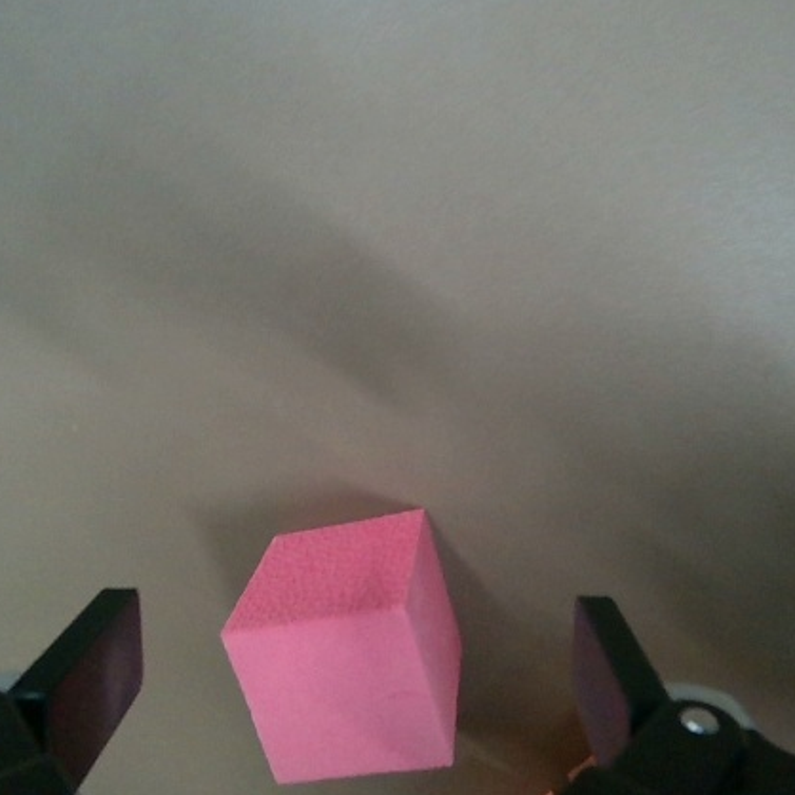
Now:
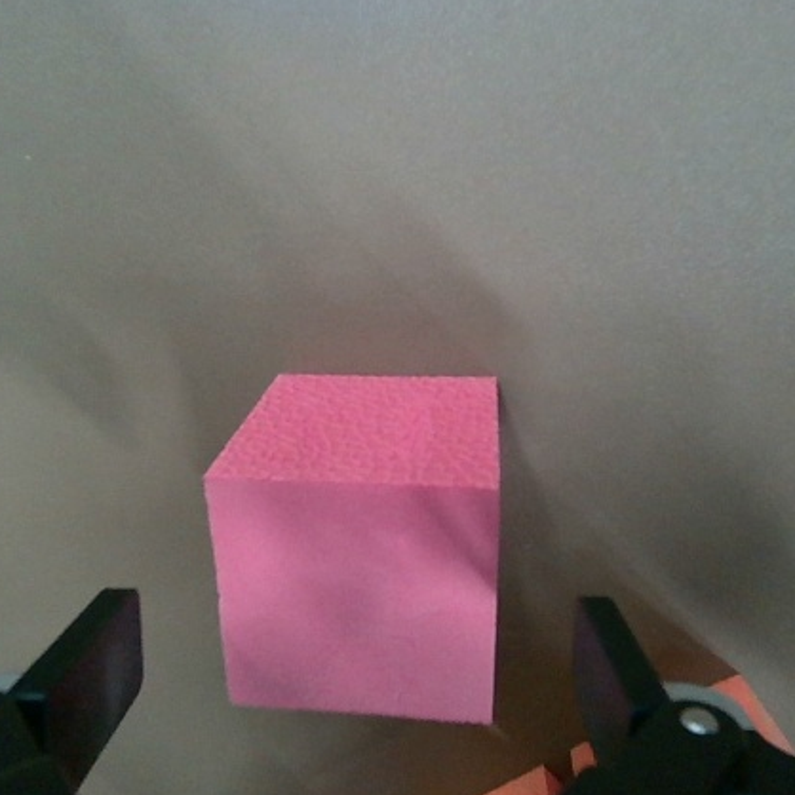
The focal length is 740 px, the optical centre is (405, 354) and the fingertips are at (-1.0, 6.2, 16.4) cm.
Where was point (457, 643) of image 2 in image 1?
[410, 716]
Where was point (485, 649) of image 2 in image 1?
[431, 717]
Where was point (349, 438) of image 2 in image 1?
[315, 584]
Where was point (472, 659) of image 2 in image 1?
[423, 725]
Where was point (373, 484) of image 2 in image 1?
[327, 619]
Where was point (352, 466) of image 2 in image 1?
[314, 608]
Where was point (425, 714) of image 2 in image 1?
[406, 766]
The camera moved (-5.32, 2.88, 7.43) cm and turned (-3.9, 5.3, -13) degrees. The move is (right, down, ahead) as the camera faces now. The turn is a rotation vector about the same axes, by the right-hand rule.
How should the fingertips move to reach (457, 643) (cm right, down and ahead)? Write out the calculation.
Match in image 1: (410, 716)
Lens distortion: small
Corrected for the turn = (410, 716) rotated by (3.9, -5.3, 13) degrees = (268, 643)
Disparity in x = 268 - 457 = -189 px
Pixels from centre = 268 - 405 = -137 px
Depth = (focal length * move right - pixels from centre * move ahead) / disparity = (740 * (-5.32) - (-137) * 7.43) / (-189) = (-3936.8 - (-1017.91)) / (-189) = -2918.89 / (-189) = 15.4 cm
Right of the camera = (x - centre x) * depth / focal length = (457 - 405) * 15.4 / 740 = 1.1 cm
Down from the camera = (y - centre y) * depth / focal length = (643 - 354) * 15.4 / 740 = 6.0 cm
Offset = (right, down, depth) - fingertips = (1.1, 6.0, 15.4) - (-1.0, 6.2, 16.4) = (2.1, -0.2, -1.0) cm
Between the fingers? maybe
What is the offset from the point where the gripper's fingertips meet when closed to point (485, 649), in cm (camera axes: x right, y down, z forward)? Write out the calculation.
Match in image 1: (431, 717)
Lens distortion: small
Corrected for the turn = (431, 717) rotated by (3.9, -5.3, 13) degrees = (288, 648)
Disparity in x = 288 - 485 = -197 px
Pixels from centre = 288 - 405 = -117 px
Depth = (focal length * move right - pixels from centre * move ahead) / disparity = (740 * (-5.32) - (-117) * 7.43) / (-197) = (-3936.8 - (-869.31)) / (-197) = -3067.49 / (-197) = 15.6 cm
Right of the camera = (x - centre x) * depth / focal length = (485 - 405) * 15.6 / 740 = 1.7 cm
Down from the camera = (y - centre y) * depth / focal length = (649 - 354) * 15.6 / 740 = 6.2 cm
Offset = (right, down, depth) - fingertips = (1.7, 6.2, 15.6) - (-1.0, 6.2, 16.4) = (2.7, 0.0, -0.8) cm
Between the fingers? maybe
